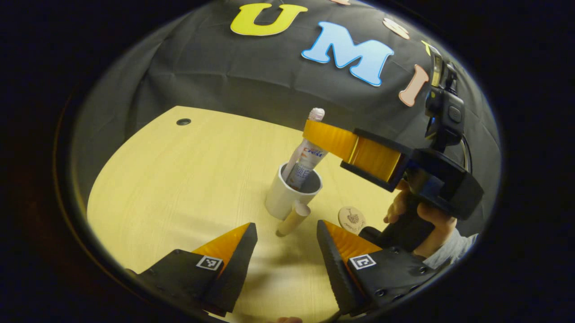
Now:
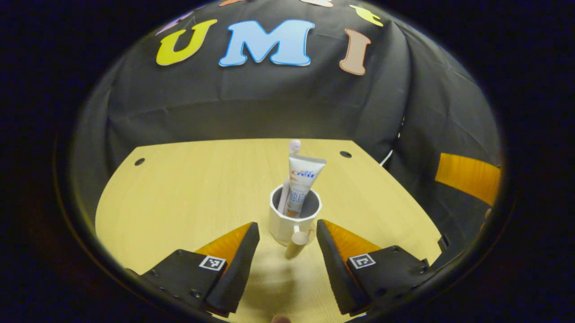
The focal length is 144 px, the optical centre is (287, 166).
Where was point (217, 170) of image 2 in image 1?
[284, 156]
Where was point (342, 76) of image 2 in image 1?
[397, 104]
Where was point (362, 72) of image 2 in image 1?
[411, 104]
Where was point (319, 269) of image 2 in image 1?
hidden
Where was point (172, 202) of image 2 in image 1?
[241, 181]
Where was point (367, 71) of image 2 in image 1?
[415, 104]
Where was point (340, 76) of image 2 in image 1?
[395, 103]
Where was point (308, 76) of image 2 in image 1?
[374, 96]
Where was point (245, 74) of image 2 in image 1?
[323, 73]
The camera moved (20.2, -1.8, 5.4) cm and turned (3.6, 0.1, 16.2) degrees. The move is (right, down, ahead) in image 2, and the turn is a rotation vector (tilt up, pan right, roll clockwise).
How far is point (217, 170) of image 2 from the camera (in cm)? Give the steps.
Same point in image 1: (284, 156)
Lens distortion: too large to triangulate
Depth by eye ≈ 41.7 cm
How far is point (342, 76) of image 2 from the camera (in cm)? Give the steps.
Same point in image 1: (397, 104)
Lens distortion: too large to triangulate
Depth by eye ≈ 50.4 cm
